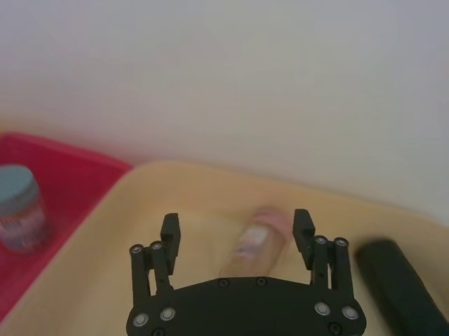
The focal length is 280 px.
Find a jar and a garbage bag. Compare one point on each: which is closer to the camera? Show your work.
Jar: pixel (253, 243), depth ≈ 27.2 cm
Garbage bag: pixel (403, 289), depth ≈ 24.5 cm
Depths: 24.5 < 27.2
Closer to the camera: garbage bag
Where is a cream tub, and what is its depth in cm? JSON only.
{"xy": [140, 210], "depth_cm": 30.7}
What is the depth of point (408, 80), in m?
0.21
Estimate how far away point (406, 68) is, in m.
0.20
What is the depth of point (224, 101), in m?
0.27
